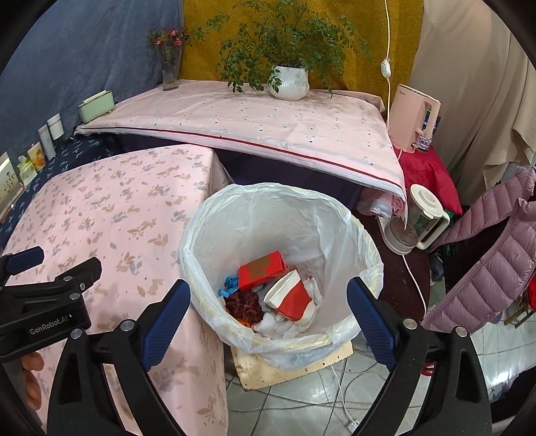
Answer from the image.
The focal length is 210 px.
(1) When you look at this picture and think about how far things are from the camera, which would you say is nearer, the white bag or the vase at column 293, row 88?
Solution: The white bag.
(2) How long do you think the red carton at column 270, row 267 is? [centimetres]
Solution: Around 9.3 cm, longest side.
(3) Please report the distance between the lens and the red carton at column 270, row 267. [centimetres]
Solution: It's about 38.0 cm away.
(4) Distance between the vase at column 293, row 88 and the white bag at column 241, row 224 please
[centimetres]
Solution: Looks like 59.0 cm.
